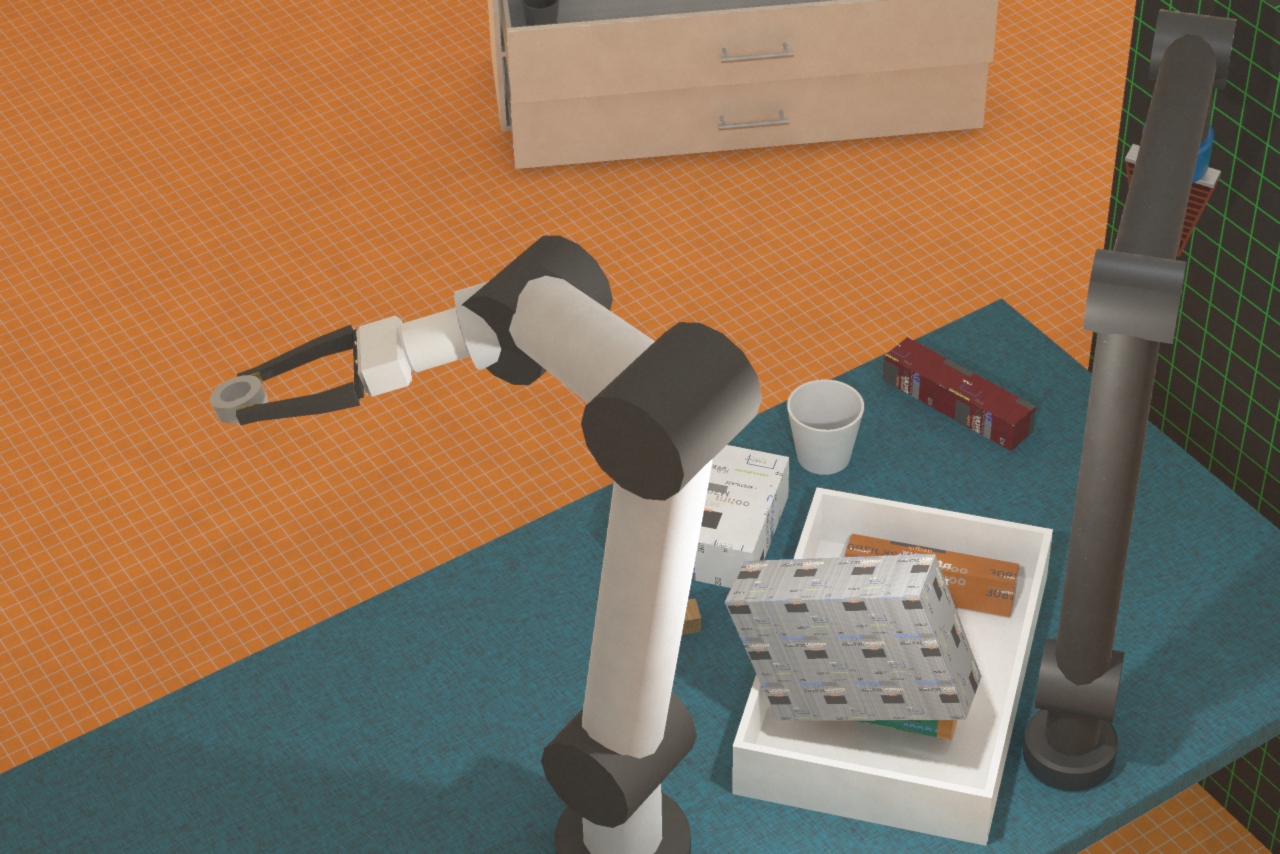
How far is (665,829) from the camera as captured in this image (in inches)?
101.78

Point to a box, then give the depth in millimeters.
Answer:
(959, 393), 3032 millimeters

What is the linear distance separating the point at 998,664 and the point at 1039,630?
71 mm

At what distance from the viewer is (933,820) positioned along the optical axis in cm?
260.2

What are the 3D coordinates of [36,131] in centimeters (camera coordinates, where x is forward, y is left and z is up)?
(477.6, 110.0, 53.9)

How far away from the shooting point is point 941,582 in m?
2.54

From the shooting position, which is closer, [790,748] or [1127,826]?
[790,748]

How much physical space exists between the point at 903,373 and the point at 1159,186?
28.93 inches

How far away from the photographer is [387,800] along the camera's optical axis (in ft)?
8.74

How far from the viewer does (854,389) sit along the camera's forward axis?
2.98 metres

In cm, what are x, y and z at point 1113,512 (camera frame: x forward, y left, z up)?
(241.1, -43.6, -7.9)

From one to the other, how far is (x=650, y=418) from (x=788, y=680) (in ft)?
2.07

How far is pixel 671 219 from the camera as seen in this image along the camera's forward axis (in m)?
4.55

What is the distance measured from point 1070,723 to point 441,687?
0.66m

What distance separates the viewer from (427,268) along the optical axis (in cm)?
446.7

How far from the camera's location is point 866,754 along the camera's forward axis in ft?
8.83

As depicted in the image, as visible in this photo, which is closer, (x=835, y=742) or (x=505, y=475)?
(x=835, y=742)

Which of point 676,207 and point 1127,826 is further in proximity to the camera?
point 676,207
